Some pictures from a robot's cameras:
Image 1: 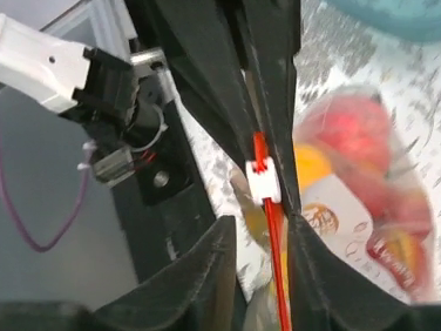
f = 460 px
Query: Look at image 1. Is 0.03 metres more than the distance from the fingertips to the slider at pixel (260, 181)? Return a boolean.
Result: true
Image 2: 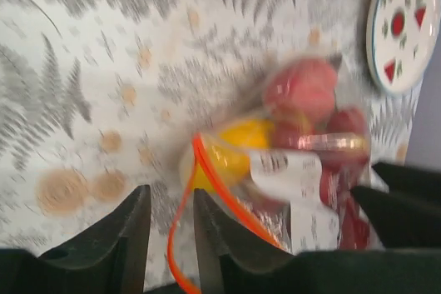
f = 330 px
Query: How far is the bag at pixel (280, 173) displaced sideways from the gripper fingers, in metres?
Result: right by 0.07 metres
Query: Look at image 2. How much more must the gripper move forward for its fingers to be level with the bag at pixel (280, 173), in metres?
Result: 0.05 metres
